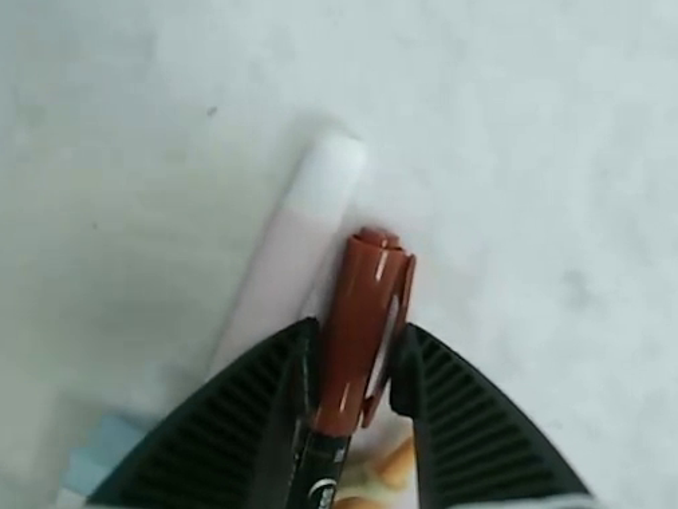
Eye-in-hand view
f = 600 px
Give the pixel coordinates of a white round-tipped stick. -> column 311, row 201
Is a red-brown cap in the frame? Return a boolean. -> true
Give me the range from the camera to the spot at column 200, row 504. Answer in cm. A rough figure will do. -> roughly 9 centimetres
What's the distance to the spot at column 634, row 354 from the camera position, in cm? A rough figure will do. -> roughly 12 centimetres
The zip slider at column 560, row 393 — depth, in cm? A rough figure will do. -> not in view
